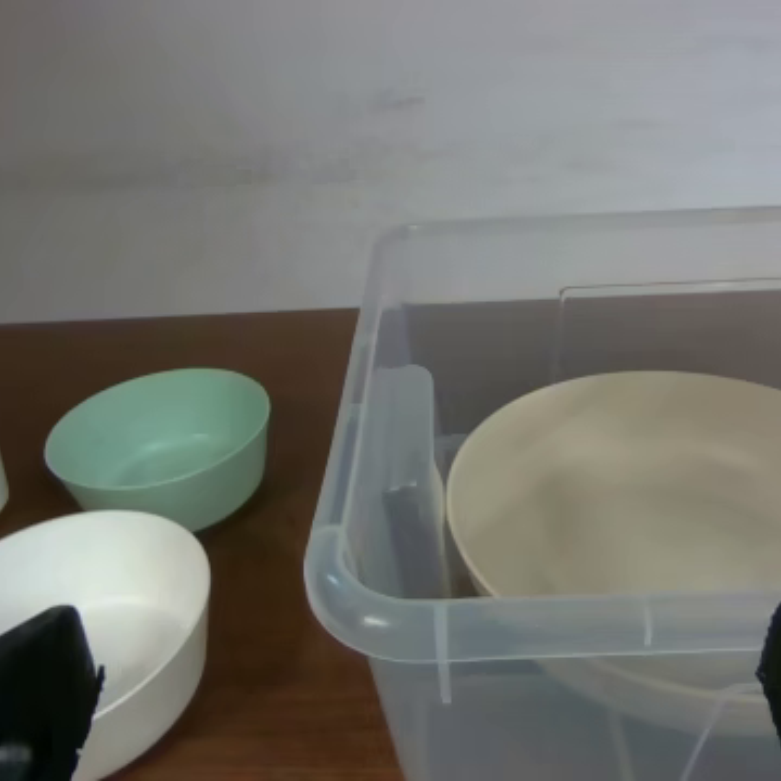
Operator: What's the sideways direction that gets the gripper in line with the container at [513, 304]?
Robot: right
Operator: To bring the container at [513, 304] to the mint green bowl at [157, 447], is the motion to the right or to the left in the image?
Robot: left
Operator: can you tell me if the mint green bowl at [157, 447] is down or up from the container at [513, 304] in the picture?
Robot: down
Operator: In image coordinates, must the white bowl at [109, 562] move up or down to reach the container at [513, 304]?
Robot: up
Operator: In this wrist camera shot, should the white bowl at [109, 562] be moved to the right or to the left to line up with the gripper?
Robot: right
